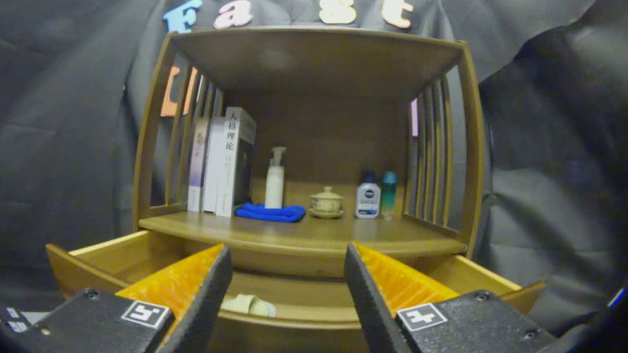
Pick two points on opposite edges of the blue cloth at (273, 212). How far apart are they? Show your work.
Real size: about 15.0 cm
Opposite edges: (235, 211), (304, 214)
Size in the image = sqrt((304 - 235)^2 + (214 - 211)^2) = 69 px
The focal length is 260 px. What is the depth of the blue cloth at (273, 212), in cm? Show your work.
Distance from the camera = focal length * real size / size in the image = 260 * 15.0 / 69 = 56.5 cm
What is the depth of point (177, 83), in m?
1.174
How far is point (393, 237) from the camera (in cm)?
41.3
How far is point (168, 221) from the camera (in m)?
0.395
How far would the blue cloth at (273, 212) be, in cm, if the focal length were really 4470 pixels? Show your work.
Distance from the camera = focal length * real size / size in the image = 4470 * 15.0 / 69 = 971.7 cm
